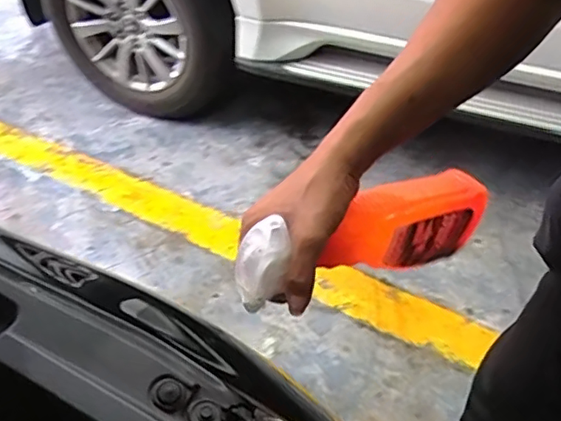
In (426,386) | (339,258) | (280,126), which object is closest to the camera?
(339,258)

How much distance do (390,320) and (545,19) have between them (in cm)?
114.0

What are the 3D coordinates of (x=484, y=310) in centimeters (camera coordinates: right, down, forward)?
(54.5, 26.7, 152.1)

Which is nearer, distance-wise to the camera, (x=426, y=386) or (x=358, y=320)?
(x=426, y=386)

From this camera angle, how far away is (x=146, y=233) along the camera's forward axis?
68.22 inches

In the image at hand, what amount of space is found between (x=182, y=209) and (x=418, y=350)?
83.5 cm

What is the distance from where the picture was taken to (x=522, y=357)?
766 mm

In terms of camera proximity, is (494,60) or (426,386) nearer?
(494,60)

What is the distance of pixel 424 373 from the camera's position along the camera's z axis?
1.386 meters

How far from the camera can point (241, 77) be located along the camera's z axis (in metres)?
2.002

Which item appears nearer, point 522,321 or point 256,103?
point 522,321

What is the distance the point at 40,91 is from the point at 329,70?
4.096ft

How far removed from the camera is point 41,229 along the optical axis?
1.746 meters

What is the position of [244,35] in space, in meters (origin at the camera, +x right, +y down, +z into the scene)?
(-0.111, -0.544, 1.768)

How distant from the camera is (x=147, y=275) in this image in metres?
1.623

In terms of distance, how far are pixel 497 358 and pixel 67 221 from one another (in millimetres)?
1364

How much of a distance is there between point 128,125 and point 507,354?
1.679 m

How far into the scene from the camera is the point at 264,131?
2112mm

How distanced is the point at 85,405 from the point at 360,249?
0.262m

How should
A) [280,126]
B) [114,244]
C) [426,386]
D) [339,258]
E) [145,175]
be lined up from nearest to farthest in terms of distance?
[339,258]
[426,386]
[114,244]
[145,175]
[280,126]

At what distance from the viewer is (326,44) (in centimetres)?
173.3

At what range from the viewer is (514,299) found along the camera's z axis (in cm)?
154.1

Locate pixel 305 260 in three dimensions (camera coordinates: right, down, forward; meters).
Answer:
(0.019, 0.038, 0.438)
